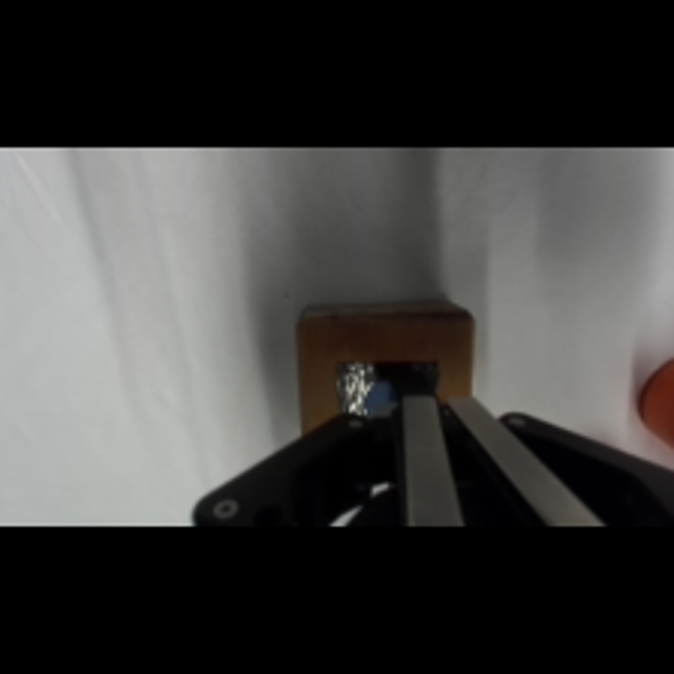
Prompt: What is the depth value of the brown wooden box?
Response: It's 0.18 metres away.

